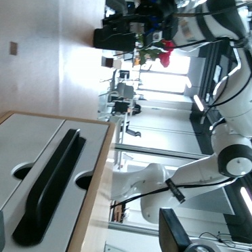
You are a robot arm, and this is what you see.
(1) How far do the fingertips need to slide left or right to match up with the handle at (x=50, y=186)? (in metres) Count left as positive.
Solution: 0.045
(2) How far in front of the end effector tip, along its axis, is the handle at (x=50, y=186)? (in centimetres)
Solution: 13.1
